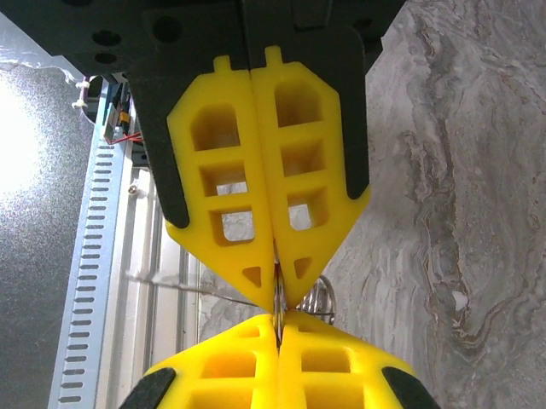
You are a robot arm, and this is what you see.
please estimate depth for the spot at (228, 307)
[A] 21.9 cm [B] 34.4 cm
=> [B] 34.4 cm
Depth estimate for the spot at (179, 361), please.
[A] 2.4 cm [B] 6.7 cm [C] 11.3 cm [D] 4.0 cm
=> [B] 6.7 cm
For the spot at (32, 364) and the spot at (252, 167), whose distance to the camera is larger?
[A] the spot at (252, 167) [B] the spot at (32, 364)
=> [B] the spot at (32, 364)
Tell me the distance from the viewpoint to the spot at (258, 26).
[A] 2.7 cm [B] 7.0 cm [C] 4.3 cm [D] 11.4 cm
=> [B] 7.0 cm
So how far is the spot at (141, 192) from the spot at (397, 25)?
[A] 65.9 cm [B] 46.7 cm [C] 131.1 cm [D] 93.0 cm
=> [B] 46.7 cm
What's the z-distance of the spot at (397, 25) from the camera?
[A] 25.8 cm [B] 52.8 cm
=> [B] 52.8 cm
Tell me the distance from the camera to the spot at (141, 192).
[A] 81.1 cm [B] 174.0 cm [C] 37.8 cm
=> [C] 37.8 cm
How far would I have to move to get from the spot at (228, 307) to the spot at (252, 167) in a straight line?
[A] 29.4 cm [B] 46.0 cm
=> [A] 29.4 cm
